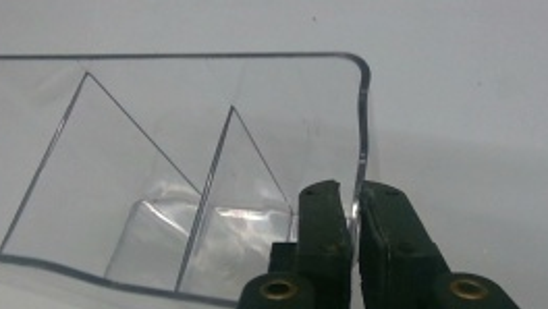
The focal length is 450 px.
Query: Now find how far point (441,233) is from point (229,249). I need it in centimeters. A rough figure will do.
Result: About 9 centimeters.
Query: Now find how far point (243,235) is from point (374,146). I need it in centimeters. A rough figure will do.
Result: About 7 centimeters.
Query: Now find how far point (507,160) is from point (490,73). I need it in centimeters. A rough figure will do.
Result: About 5 centimeters.
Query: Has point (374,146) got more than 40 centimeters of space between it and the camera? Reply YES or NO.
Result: NO.
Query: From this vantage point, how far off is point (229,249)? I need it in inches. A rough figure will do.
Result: About 8 inches.
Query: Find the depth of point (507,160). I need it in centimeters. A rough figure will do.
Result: About 18 centimeters.
